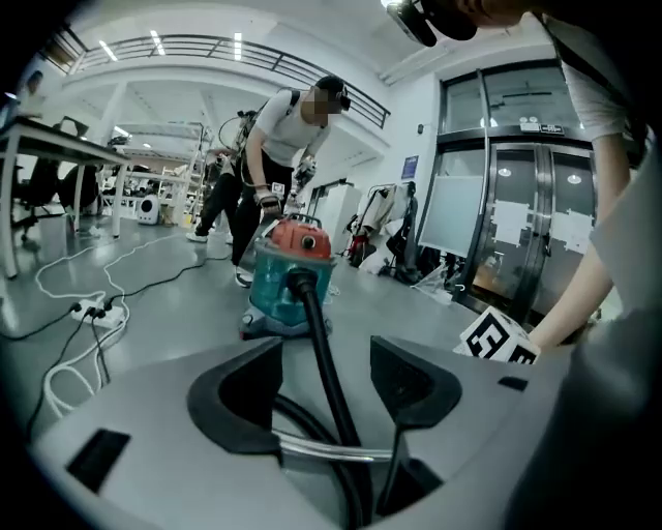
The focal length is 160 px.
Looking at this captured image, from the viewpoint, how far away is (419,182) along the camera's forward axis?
2.355m

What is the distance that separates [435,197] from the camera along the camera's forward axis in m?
2.423

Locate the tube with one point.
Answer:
[337,450]

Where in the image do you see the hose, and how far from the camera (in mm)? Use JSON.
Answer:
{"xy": [318, 342], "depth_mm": 342}

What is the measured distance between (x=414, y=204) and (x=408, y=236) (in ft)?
1.788

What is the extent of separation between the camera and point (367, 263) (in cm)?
244.0

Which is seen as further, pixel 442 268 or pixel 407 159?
pixel 407 159

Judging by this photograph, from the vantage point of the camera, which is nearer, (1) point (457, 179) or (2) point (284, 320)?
(2) point (284, 320)

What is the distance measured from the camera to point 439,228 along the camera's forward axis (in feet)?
7.773

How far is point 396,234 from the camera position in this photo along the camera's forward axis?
2325 mm

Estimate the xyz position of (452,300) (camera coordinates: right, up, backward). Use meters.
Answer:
(1.844, -0.582, -1.982)

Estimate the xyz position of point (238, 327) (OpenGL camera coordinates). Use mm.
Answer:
(-362, -258, -540)

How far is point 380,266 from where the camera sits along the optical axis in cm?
243.7

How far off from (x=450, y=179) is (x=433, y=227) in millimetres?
921

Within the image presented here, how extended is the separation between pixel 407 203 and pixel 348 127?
1946 mm

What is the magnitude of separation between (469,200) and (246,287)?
3.101 metres

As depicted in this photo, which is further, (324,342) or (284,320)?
(284,320)

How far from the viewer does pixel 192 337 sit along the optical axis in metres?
0.405

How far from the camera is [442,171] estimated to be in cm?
236.2
